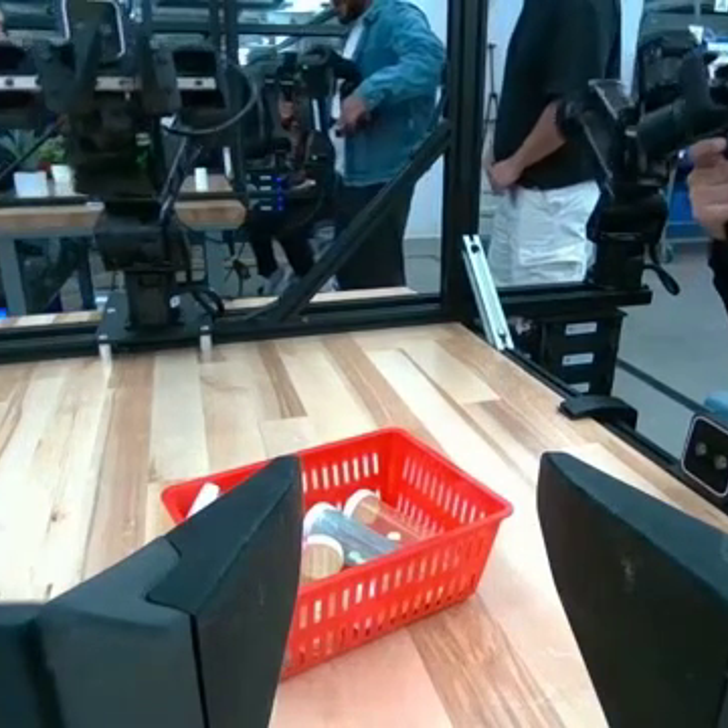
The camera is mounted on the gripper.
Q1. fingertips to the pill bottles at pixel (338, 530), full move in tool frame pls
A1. Left by 2.6 cm, down by 14.8 cm and forward by 21.0 cm

